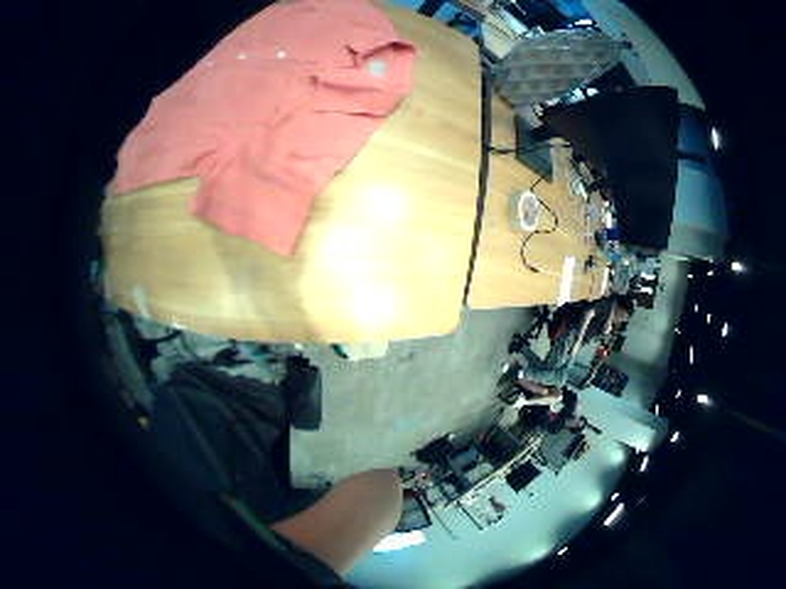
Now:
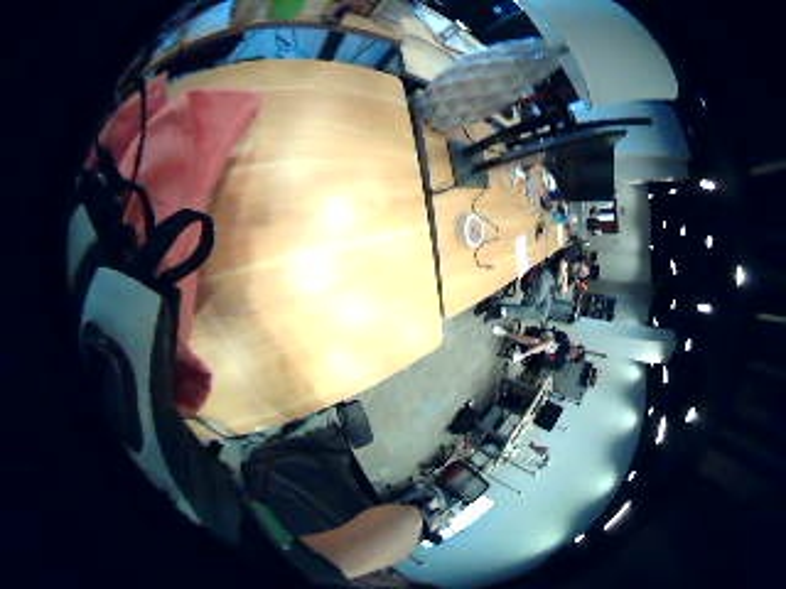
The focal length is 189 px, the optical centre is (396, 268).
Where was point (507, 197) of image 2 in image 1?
[566, 203]
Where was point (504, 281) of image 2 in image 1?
[541, 297]
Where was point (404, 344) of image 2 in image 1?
[407, 294]
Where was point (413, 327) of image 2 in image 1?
[428, 277]
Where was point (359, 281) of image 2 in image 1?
[382, 178]
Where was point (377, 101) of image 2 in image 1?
[456, 52]
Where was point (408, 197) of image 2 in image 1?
[465, 130]
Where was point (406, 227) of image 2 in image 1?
[456, 157]
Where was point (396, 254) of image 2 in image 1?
[435, 173]
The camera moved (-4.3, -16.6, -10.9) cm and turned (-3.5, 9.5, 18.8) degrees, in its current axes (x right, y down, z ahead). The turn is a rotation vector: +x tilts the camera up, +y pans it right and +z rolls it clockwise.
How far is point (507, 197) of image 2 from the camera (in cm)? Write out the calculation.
In image 1: (566, 203)
Lens distortion: too large to triangulate
Depth ≈ 79.6 cm
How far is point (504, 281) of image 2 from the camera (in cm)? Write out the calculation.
In image 1: (541, 297)
Lens distortion: too large to triangulate
Depth ≈ 82.0 cm
